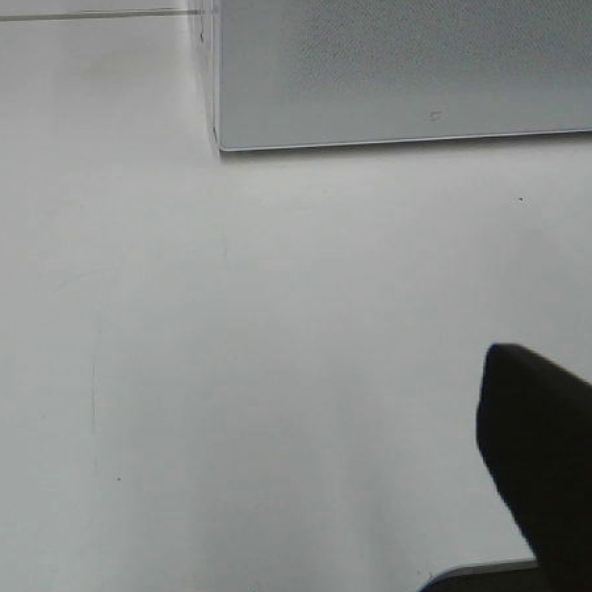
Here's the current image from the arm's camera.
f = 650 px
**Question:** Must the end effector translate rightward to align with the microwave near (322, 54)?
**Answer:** Yes

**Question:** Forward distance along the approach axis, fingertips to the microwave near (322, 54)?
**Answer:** 388 millimeters

